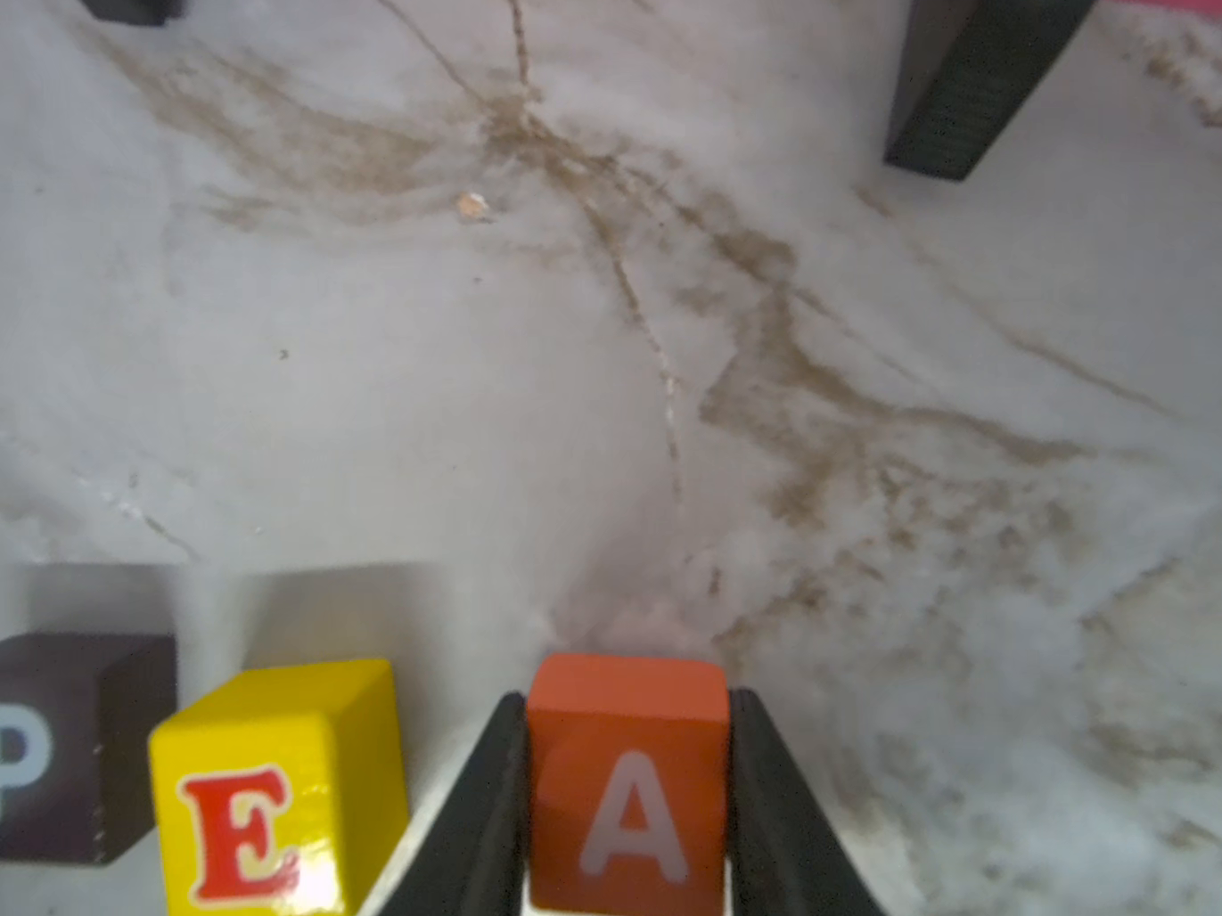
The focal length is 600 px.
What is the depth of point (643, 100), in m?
0.102
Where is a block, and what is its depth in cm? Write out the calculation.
Pixel: (627, 717)
Edges: (531, 784), (725, 790)
Apparent size = √((725 - 531)² + (790 - 784)²) = 194 px
Physical size ≈ 2.6 cm
Distance = focal length × physical size / apparent size = 600 × 2.6 / 194 = 8.0 cm
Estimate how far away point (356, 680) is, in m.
0.098
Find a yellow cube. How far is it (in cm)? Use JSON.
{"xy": [282, 811], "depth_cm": 8.6}
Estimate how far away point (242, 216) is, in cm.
10.8
